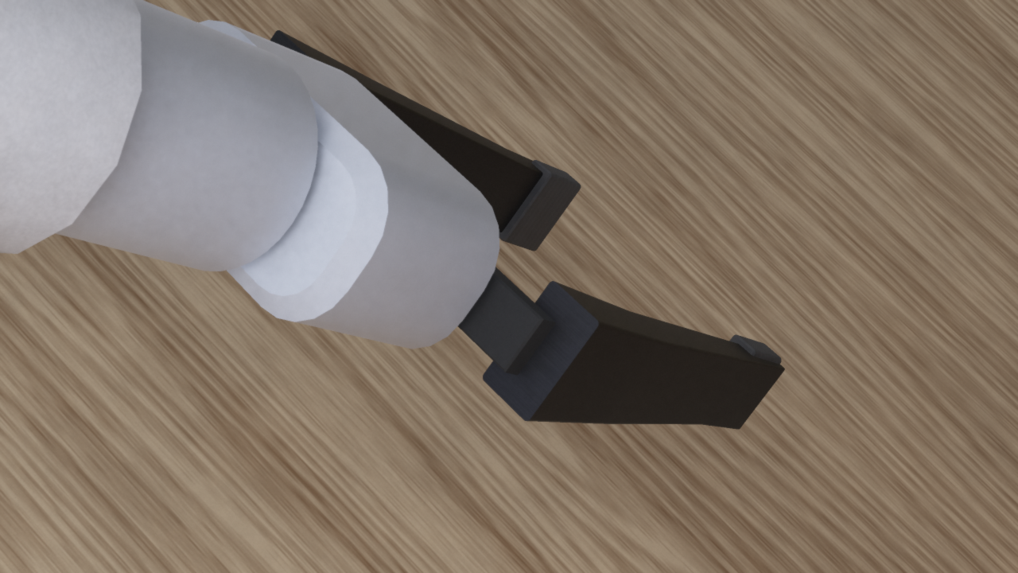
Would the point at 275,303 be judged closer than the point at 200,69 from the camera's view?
No

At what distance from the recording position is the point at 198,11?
68.0 cm

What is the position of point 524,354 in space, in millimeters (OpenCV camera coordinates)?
(3, 14, 407)

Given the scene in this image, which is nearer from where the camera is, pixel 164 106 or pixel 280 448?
pixel 164 106

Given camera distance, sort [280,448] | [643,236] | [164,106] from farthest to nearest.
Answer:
[643,236]
[280,448]
[164,106]

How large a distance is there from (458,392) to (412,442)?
2.5cm

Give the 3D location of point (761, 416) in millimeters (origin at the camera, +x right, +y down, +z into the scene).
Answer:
(84, 43, 653)

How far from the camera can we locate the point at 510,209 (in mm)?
537

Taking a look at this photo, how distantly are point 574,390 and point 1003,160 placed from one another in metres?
0.384

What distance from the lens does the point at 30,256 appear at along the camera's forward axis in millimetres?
609

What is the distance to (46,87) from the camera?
12.13 inches

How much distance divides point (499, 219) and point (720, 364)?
92mm

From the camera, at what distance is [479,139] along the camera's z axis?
1.698ft

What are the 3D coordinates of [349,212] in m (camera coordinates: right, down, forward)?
(-0.030, -0.014, 0.372)

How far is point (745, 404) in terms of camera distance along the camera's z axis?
0.503 m

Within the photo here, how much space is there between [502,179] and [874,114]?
0.261 m

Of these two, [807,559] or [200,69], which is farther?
[807,559]

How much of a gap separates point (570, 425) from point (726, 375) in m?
0.156

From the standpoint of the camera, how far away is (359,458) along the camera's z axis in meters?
0.603

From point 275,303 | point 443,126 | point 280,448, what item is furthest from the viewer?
point 280,448

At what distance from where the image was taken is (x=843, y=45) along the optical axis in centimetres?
75.8

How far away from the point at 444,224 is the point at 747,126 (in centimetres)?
35.0

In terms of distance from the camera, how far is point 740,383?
1.611 feet
